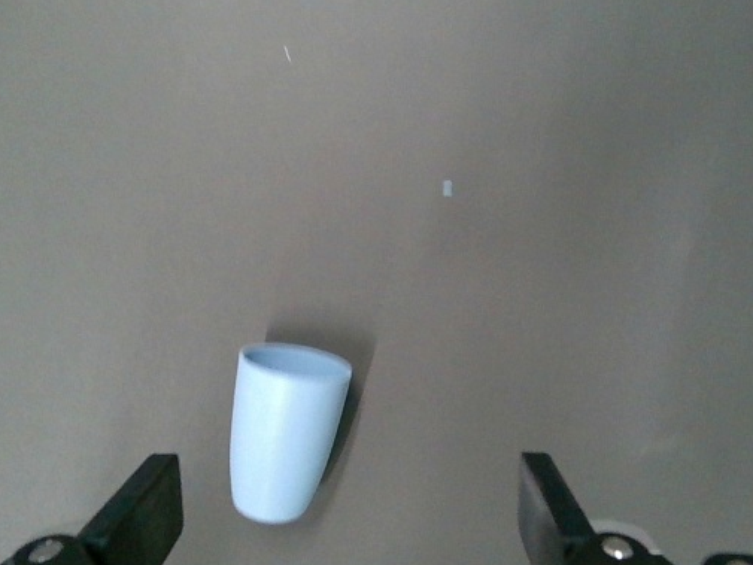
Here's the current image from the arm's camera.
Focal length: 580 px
Q1. Looking at this picture, how long is the cup? In centimetres, please.
A1. 12.5

Q2. Can I get the width of the cup? In centimetres, please.
A2. 7.3

